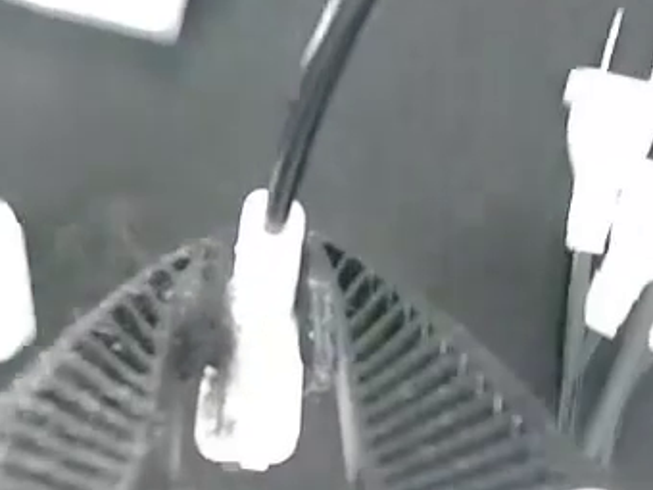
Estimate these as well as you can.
Can you tell me which is farther away, pixel (x=52, y=141) or the white two-prong plug at (x=246, y=364)?
pixel (x=52, y=141)
Out of pixel (x=459, y=456) and pixel (x=419, y=208), which is closer in?
pixel (x=459, y=456)
Tell me the distance from the viewpoint to pixel (x=604, y=64). Give it in inches.
8.2
Work out whether pixel (x=118, y=448) or pixel (x=486, y=175) is the more distant one.
pixel (x=486, y=175)
Pixel (x=486, y=175) to the white two-prong plug at (x=246, y=364), how far in inches?
4.1
the depth at pixel (x=417, y=210) in inches?
8.3
